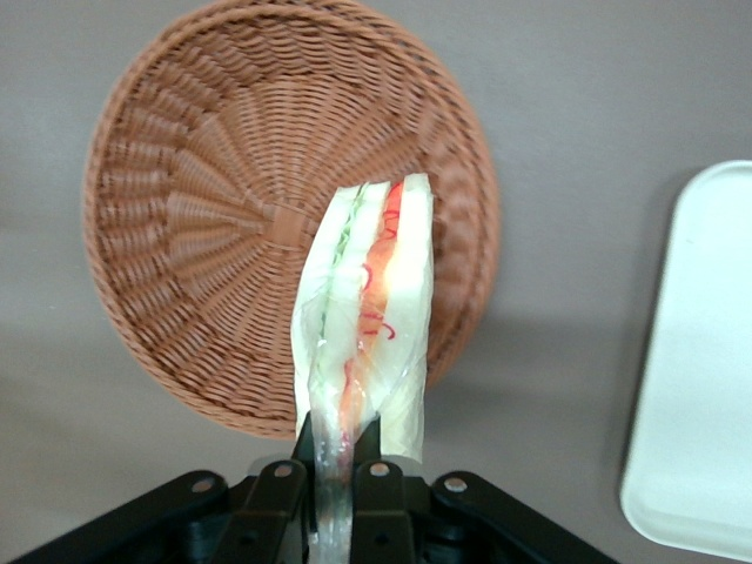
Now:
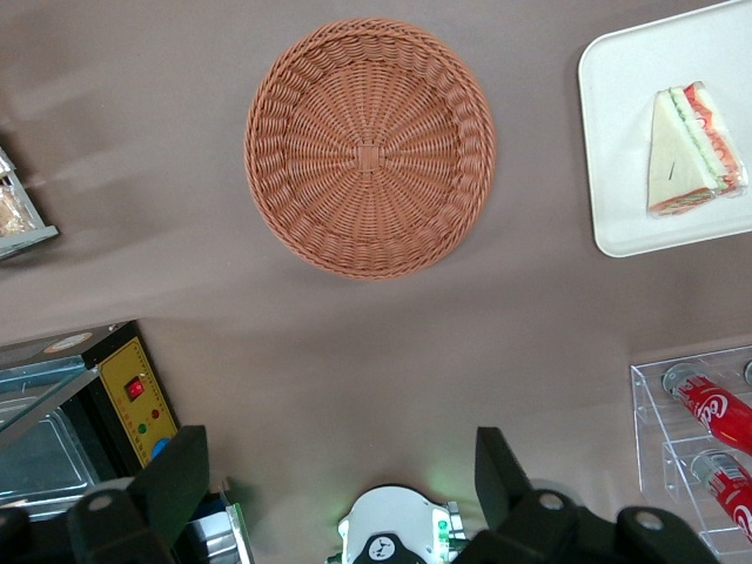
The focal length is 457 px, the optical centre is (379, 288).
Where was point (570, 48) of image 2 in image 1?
[671, 167]
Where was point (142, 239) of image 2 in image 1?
out of view
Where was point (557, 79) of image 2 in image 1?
[635, 208]
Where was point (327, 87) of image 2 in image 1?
[261, 98]
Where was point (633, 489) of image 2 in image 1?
out of view
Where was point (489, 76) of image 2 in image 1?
[522, 167]
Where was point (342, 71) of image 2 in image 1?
[292, 81]
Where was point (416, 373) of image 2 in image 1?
out of view
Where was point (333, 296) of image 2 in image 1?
[180, 415]
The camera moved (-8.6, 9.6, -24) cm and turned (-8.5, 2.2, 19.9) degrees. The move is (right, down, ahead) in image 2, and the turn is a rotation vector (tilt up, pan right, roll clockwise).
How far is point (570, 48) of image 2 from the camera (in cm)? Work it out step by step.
In image 1: (671, 167)
Lens distortion: small
With the camera's turn undone = (671, 167) rotated by (8.5, -2.2, -19.9) degrees = (593, 0)
Disparity in y = 0 - 48 = -48 px
Pixels from centre = 0 - 288 = -288 px
Depth = (focal length · move down - pixels from centre · move ahead) / disparity = (457 · 9.6 - (-288) · (-24)) / (-48) = (4387.2 - 6912) / (-48) = -2524.8 / (-48) = 52.6 cm
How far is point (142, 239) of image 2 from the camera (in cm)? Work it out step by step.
In image 1: out of view, so can't triangulate
Estimated depth ≈ 64.0 cm
